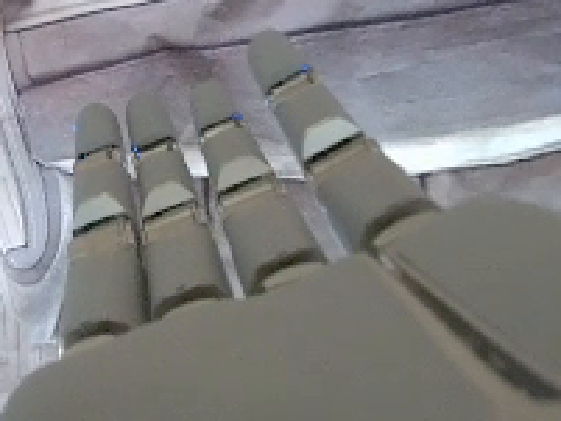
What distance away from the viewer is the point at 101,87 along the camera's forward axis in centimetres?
58.4

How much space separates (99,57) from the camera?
57.7cm

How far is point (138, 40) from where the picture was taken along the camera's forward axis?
582 millimetres

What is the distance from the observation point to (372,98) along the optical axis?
54.8 cm

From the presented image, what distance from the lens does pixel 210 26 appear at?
0.575 metres

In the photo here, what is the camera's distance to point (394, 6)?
536mm

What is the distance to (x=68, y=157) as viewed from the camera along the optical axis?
0.600 m

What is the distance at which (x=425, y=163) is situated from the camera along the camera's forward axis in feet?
1.824
